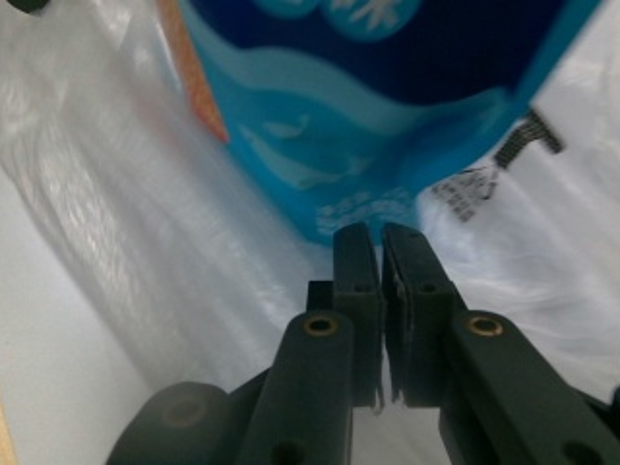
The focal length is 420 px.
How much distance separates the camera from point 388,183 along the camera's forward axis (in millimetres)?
107

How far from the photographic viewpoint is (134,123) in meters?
0.19

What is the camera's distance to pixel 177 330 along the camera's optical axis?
0.14m

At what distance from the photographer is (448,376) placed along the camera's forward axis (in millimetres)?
73

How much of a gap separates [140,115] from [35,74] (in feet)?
0.23

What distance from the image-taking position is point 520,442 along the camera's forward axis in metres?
0.05

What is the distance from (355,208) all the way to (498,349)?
52mm

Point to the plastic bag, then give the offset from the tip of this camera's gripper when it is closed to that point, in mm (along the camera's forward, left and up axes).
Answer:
(123,223), offset (53, 87, 12)

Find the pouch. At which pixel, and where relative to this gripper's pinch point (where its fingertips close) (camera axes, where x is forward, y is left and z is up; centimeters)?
[384, 95], offset (-3.1, 0.2, 3.5)

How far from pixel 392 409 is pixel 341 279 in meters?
0.07

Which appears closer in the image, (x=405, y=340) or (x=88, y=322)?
(x=405, y=340)

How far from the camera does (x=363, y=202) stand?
4.01 inches

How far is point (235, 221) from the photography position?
0.16 m

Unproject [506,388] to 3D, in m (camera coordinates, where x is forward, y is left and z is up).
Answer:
(0.054, -0.026, -0.021)

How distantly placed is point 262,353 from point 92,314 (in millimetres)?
62

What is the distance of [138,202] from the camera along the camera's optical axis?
16.7 centimetres

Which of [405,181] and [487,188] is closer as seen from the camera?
[405,181]

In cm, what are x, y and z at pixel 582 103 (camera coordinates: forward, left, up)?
(17.8, -12.1, 5.7)

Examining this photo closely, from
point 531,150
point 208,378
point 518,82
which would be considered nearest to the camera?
point 518,82
